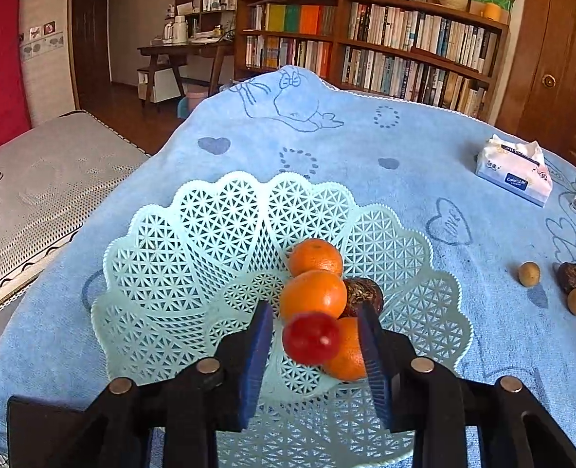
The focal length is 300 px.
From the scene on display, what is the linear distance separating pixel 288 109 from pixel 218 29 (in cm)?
221.1

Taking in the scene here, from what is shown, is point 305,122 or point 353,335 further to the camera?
point 305,122

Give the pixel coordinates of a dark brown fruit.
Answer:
(367,296)

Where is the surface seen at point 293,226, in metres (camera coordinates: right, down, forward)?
(0.004, -0.006, 0.245)

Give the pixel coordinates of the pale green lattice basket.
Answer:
(198,257)

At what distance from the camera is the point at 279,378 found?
0.541 feet

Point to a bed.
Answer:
(38, 188)

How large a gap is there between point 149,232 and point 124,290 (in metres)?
0.046

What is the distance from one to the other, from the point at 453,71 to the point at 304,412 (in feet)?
4.685

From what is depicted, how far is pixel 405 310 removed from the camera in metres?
0.192

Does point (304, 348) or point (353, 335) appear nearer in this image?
point (304, 348)

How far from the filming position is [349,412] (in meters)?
0.143

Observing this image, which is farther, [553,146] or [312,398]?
[553,146]

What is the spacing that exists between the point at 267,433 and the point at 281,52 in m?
1.941

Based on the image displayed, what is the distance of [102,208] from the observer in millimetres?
221

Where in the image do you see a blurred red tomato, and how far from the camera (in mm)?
[311,338], 117 mm

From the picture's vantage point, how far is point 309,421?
14.0cm

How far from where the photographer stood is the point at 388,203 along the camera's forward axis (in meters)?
0.313

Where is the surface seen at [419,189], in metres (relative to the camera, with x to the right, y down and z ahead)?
(0.157, -0.054, 0.334)

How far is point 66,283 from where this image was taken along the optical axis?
6.32 inches

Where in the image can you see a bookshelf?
(364, 43)

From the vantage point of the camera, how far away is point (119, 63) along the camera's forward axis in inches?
144.44
